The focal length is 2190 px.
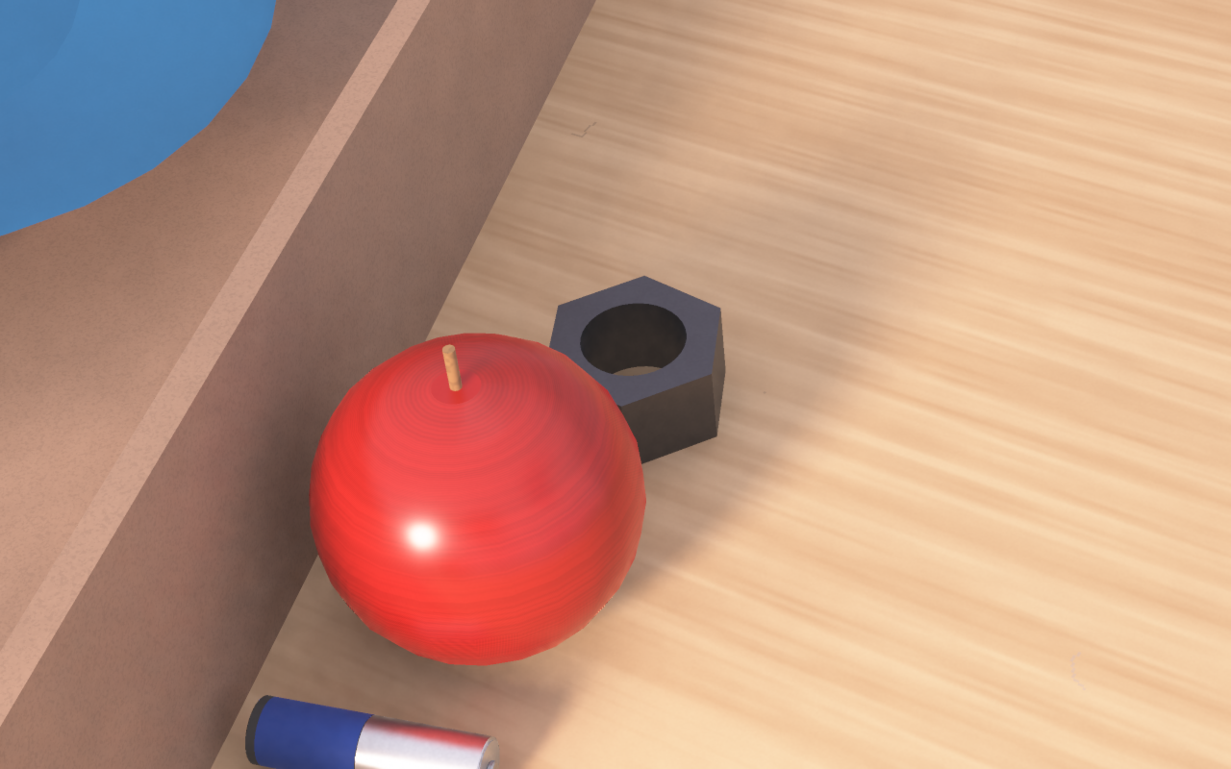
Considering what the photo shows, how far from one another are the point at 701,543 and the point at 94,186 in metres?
0.171

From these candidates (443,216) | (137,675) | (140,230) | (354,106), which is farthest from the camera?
(140,230)

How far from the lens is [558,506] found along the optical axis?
42.7 cm

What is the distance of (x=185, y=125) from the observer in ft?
1.788

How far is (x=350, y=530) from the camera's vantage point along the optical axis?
431 mm

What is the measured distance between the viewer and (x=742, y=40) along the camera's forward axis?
621 mm

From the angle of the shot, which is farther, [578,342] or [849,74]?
[849,74]

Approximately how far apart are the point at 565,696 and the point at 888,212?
0.170 meters

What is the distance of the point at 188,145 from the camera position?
605 mm

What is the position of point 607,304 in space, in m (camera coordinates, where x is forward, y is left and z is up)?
(0.514, 0.002, 0.019)

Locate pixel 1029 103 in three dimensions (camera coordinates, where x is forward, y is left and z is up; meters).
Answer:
(0.588, -0.111, 0.075)

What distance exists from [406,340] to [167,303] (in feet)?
0.228

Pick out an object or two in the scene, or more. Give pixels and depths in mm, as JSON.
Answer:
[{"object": "nut", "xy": [651, 340], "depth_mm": 521}]

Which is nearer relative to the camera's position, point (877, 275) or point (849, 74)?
point (877, 275)

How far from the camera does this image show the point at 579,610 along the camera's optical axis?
44.0 cm

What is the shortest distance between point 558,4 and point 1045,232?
153mm

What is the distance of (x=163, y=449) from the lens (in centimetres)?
41.4

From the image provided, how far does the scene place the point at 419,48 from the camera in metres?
0.513
